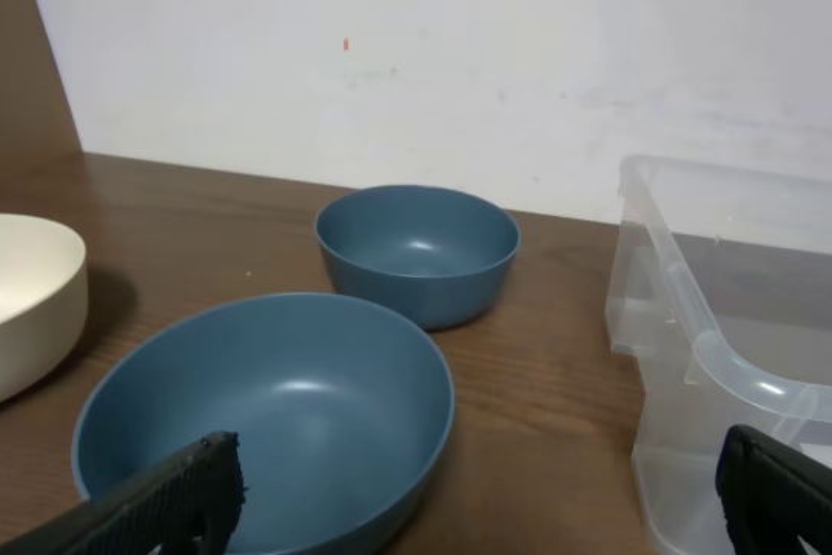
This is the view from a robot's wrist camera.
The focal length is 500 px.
> Where does the white bowl at 30,252 sit laterally compared with the fingertips?
left 0.311 m
> my fingertips and the container at 783,298, less than 0.3 m apart?
nope
> if the hand moves 0.5 m straight ahead, does it still fall short of the white bowl at 30,252
nope
